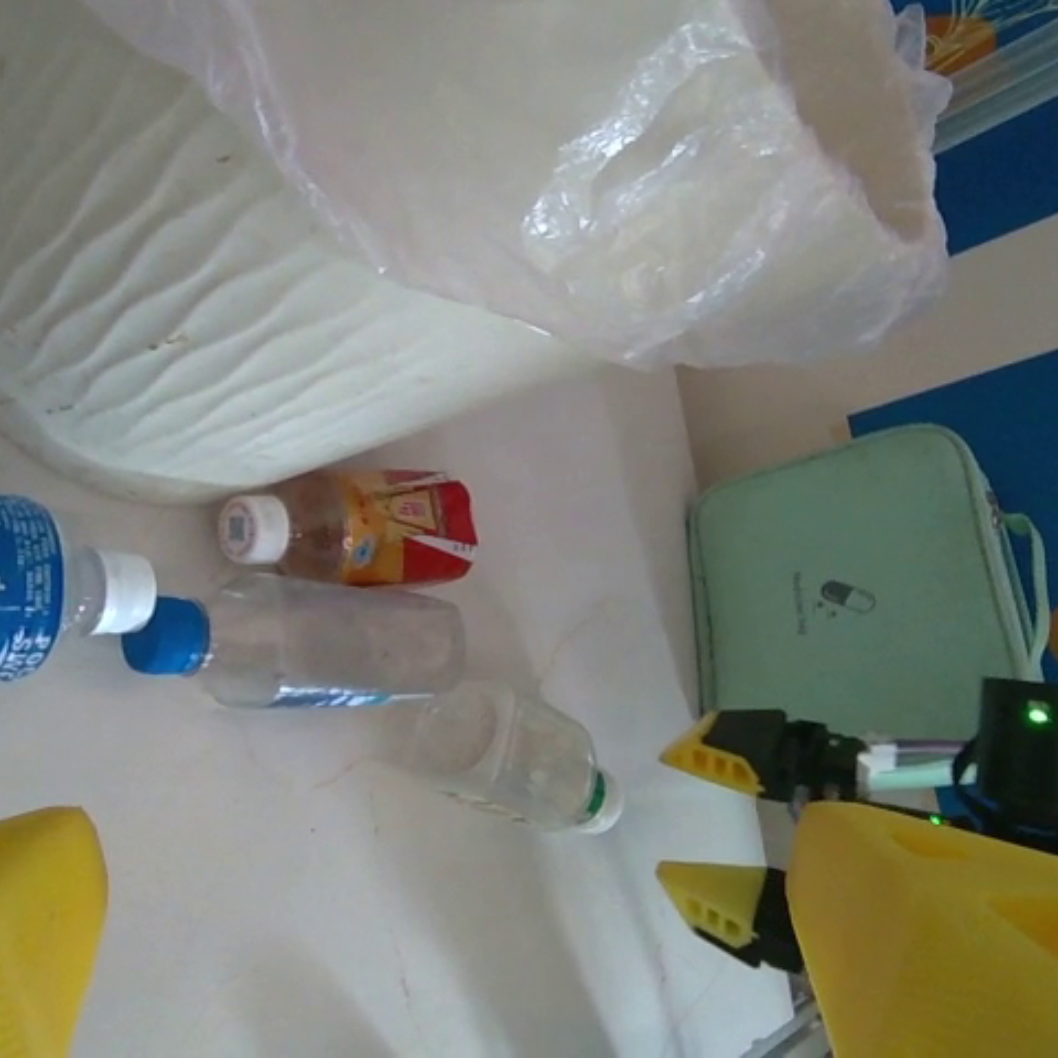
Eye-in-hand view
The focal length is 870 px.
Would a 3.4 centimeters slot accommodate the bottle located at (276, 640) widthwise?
nope
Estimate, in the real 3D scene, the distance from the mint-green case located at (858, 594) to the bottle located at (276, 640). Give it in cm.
48.3 centimeters
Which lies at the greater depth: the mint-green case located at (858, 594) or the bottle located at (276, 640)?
the mint-green case
